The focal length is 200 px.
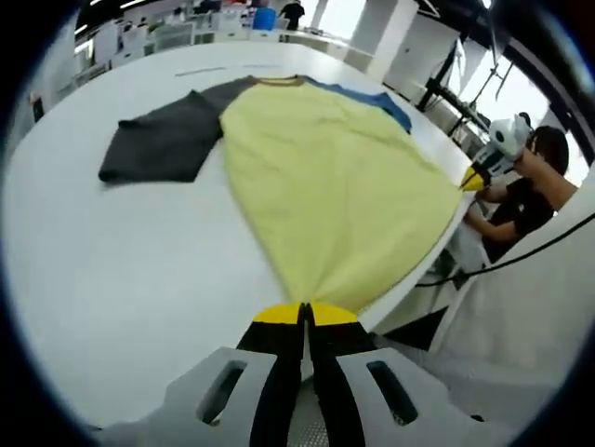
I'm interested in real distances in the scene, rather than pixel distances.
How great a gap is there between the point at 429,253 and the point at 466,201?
211 millimetres

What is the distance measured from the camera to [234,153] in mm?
190

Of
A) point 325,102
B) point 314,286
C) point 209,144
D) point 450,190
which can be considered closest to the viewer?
point 314,286

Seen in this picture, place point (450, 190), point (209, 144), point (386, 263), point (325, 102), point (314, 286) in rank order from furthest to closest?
point (325, 102) > point (450, 190) > point (209, 144) > point (386, 263) > point (314, 286)

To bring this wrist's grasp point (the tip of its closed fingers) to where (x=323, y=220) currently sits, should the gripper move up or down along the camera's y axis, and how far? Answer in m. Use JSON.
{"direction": "up", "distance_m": 0.050}

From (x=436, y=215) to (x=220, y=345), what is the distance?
0.924 feet

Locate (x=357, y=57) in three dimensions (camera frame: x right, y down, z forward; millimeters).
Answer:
(1064, -3321, 2912)

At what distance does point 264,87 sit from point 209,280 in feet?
1.133

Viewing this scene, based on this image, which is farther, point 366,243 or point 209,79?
point 209,79

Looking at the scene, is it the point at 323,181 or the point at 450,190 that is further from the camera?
the point at 450,190

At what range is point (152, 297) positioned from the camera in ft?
0.333

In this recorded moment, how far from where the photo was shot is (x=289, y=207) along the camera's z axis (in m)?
0.173

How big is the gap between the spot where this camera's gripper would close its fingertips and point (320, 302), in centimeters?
1.9

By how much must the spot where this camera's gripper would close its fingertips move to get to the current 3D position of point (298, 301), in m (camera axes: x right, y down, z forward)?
(-0.002, 0.007, 0.007)

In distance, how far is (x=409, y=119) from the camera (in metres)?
0.390

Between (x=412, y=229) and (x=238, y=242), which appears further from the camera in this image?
(x=412, y=229)

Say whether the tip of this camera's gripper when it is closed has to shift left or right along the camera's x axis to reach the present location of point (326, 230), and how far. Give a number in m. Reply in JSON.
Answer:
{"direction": "right", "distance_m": 0.021}

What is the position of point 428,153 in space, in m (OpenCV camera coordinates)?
(0.259, -0.141, 0.342)

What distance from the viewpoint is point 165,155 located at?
16.6 centimetres

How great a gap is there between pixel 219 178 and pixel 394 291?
0.193 metres

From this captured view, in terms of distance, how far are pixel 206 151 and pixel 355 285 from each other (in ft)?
0.644

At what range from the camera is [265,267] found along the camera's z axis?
141 mm

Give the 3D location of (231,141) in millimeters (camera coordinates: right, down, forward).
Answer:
(-83, -88, 197)

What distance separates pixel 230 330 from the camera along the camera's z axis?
0.110 m

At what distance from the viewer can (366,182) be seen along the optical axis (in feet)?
0.728

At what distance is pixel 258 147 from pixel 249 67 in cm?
36.9

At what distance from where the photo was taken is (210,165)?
178mm
